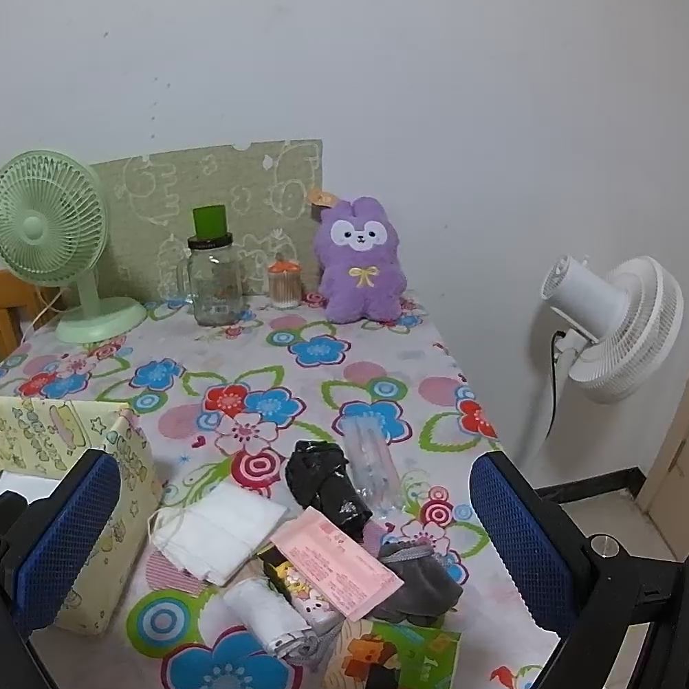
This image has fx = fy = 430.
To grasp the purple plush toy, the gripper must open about 12 centimetres.
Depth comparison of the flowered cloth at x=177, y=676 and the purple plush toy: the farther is the purple plush toy.
